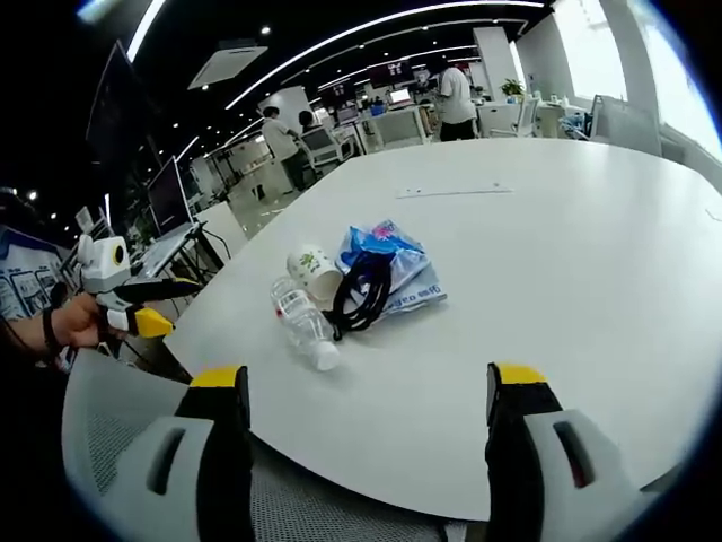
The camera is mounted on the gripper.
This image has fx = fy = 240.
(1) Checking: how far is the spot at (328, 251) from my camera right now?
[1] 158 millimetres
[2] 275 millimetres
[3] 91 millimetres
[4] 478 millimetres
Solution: [4] 478 millimetres
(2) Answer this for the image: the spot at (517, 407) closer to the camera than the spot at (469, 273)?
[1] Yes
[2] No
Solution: [1] Yes
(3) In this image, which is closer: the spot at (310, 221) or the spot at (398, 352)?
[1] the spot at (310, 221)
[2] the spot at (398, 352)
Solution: [2] the spot at (398, 352)
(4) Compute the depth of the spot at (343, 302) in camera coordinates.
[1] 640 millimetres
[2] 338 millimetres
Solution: [2] 338 millimetres
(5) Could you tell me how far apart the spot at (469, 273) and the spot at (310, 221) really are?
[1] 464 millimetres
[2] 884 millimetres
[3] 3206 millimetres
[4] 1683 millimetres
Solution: [1] 464 millimetres
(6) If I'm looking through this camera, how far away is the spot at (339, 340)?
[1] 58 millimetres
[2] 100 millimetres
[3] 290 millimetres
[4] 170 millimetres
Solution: [3] 290 millimetres
